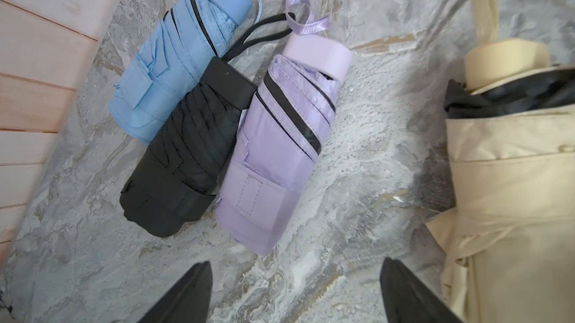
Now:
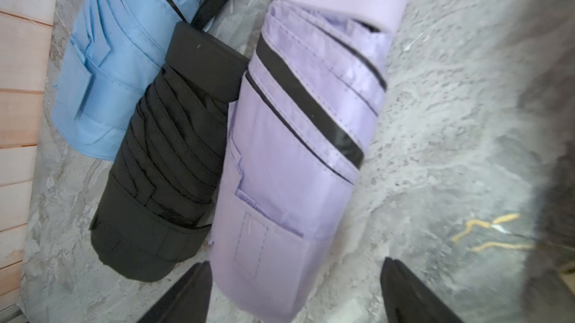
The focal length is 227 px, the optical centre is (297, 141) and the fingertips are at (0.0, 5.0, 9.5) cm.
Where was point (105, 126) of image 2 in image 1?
[151, 117]
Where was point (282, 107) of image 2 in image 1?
[277, 113]
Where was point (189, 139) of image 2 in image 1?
[212, 130]
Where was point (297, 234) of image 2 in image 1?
[279, 185]
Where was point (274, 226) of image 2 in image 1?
[266, 181]
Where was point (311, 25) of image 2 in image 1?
[297, 71]
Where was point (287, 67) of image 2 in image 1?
[282, 92]
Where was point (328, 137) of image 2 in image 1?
[301, 131]
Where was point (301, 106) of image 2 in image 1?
[288, 113]
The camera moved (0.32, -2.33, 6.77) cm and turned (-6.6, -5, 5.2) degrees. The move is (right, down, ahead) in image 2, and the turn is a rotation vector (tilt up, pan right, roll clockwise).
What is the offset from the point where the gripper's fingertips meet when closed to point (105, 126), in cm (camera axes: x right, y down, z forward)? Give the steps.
Match in image 1: (151, 117)
Lens distortion: small
Without the rotation = (151, 117) rotated by (6.6, 5, -5.2) degrees = (173, 104)
Shift in x = 173 - 105 = 68 px
Pixels from centre = 173 - 297 = -124 px
Depth = (focal length × move right - pixels from centre × move ahead) / shift = (227 × 0.32 - (-124) × 6.77) / 68 = (72.64 - (-839.48)) / 68 = 912.12 / 68 = 13.4 cm
Right of the camera = (x - centre x) × depth / focal length = (105 - 297) × 13.4 / 227 = -11.3 cm
Down from the camera = (y - centre y) × depth / focal length = (126 - 141) × 13.4 / 227 = -0.9 cm
Offset = (right, down, depth) - fingertips = (-11.3, -0.9, 13.4) - (0.0, 5.0, 9.5) = (-11.3, -5.9, 3.9) cm
Would the fingertips close on that exact spot? no
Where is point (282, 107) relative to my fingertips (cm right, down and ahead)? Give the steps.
Match in image 1: (277, 113)
Lens distortion: small, but non-square pixels can throw off triangulation
Estimated depth ≈ 9.1 cm
Right of the camera = (x - centre x) × depth / focal length = (282 - 297) × 9.1 / 227 = -0.6 cm
Down from the camera = (y - centre y) × depth / focal length = (107 - 141) × 9.1 / 227 = -1.4 cm
Offset = (right, down, depth) - fingertips = (-0.6, -1.4, 9.1) - (0.0, 5.0, 9.5) = (-0.6, -6.4, -0.4) cm
Would the fingertips close on that exact spot? no
